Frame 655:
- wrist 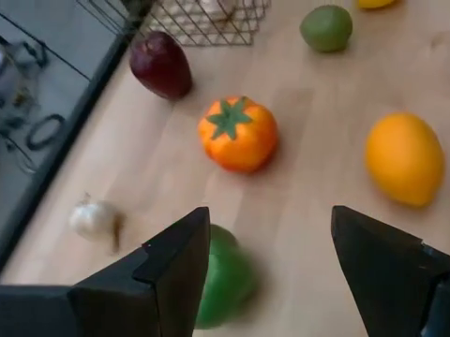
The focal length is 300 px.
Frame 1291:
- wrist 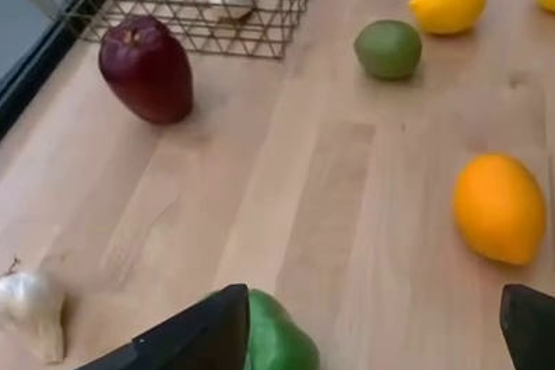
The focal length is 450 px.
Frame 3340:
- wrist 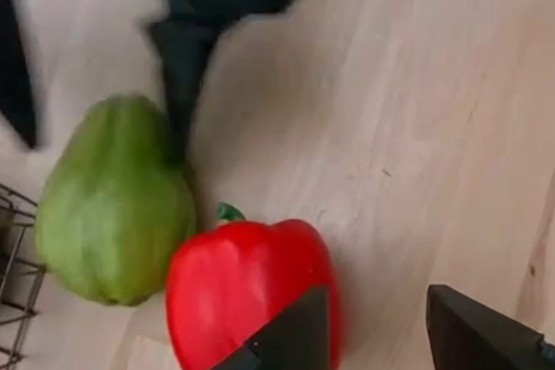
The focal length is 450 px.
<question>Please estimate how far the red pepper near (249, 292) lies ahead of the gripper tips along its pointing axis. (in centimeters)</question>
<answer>5.8</answer>
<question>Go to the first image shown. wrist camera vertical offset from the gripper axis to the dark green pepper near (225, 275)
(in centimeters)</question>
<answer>8.9 down</answer>
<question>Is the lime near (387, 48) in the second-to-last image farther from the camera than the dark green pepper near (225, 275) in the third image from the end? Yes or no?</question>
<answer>yes</answer>
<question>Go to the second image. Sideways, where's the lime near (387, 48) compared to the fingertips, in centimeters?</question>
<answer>3.4 to the right</answer>
